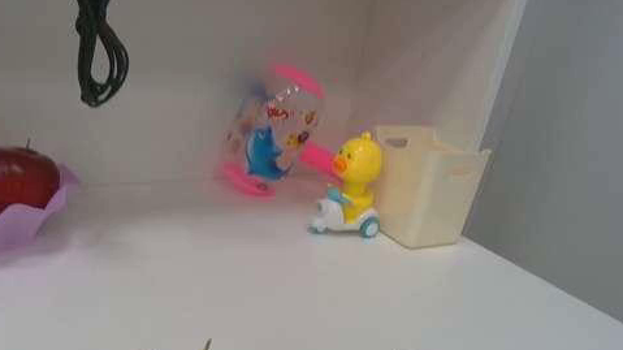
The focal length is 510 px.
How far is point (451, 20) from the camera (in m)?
0.646
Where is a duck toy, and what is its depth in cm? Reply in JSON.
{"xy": [346, 211], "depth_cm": 61.7}
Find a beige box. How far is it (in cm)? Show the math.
Pixel: (427, 186)
Endpoints: (376, 187), (476, 187)
Apparent span = 476 − 376 = 100 px
True span ≈ 11.6 cm
Distance from the camera = focal length × true span / apparent span = 510 × 11.6 / 100 = 59.2 cm
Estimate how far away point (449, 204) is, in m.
0.601
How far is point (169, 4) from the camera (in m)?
0.627
